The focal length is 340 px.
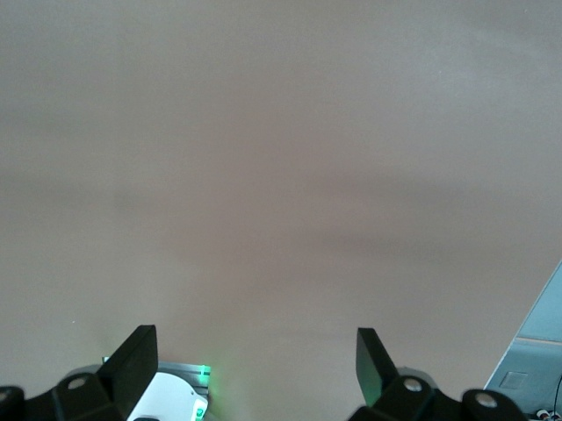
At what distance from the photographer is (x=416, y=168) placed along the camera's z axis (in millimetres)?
518

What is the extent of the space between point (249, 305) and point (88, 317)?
28.0 centimetres

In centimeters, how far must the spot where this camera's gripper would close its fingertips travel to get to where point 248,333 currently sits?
48.5

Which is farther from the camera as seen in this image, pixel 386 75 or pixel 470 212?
pixel 470 212

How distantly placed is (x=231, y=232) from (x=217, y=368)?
29.1 centimetres

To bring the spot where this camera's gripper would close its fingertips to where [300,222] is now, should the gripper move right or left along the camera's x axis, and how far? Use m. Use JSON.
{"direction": "right", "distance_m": 0.039}

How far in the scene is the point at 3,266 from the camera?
0.54m

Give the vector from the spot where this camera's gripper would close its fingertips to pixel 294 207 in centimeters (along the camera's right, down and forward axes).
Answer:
(2.8, -6.7, 36.6)

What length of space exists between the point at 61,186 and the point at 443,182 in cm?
57.7

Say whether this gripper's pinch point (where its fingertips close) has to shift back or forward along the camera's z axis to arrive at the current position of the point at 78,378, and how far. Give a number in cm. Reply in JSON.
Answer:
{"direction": "back", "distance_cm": 5.4}

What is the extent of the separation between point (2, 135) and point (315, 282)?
51.1 cm

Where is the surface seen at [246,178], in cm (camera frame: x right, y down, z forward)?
(-5.5, -5.0, 50.7)

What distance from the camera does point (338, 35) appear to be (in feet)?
1.45

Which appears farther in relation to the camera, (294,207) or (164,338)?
(164,338)

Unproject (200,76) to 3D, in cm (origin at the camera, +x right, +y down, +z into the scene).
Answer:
(-11.0, -18.0, 45.0)

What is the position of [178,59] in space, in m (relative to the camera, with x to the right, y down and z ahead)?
(-0.136, -0.199, 0.440)

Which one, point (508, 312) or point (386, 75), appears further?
point (508, 312)

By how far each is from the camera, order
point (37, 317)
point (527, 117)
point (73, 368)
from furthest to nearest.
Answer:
1. point (73, 368)
2. point (37, 317)
3. point (527, 117)

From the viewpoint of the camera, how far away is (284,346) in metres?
0.64

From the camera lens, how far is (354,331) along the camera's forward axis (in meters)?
0.63

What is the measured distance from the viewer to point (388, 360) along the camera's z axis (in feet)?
0.39

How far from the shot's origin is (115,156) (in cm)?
48.2

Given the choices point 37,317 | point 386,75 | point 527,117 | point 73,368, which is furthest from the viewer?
point 73,368

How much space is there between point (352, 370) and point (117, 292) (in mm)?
464

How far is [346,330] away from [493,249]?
294 mm

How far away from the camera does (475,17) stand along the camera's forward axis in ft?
1.46

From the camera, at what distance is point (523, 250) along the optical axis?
0.59 m
